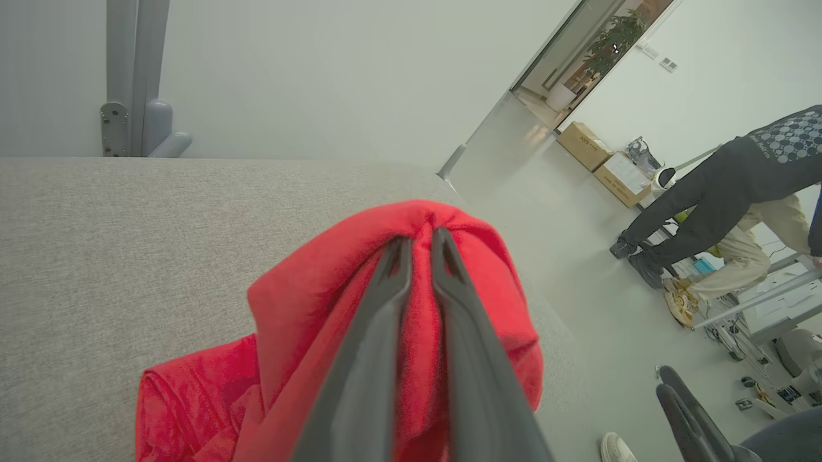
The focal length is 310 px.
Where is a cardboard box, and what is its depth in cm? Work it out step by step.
Location: (578, 140)
Opposite edges: (566, 128), (602, 163)
Apparent size = √((602 − 566)² + (163 − 128)²) = 50 px
True size ≈ 59.2 cm
Depth = focal length × true size / apparent size = 310 × 59.2 / 50 = 367.0 cm
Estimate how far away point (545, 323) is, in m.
0.485
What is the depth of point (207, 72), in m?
0.539
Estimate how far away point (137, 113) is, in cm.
52.1
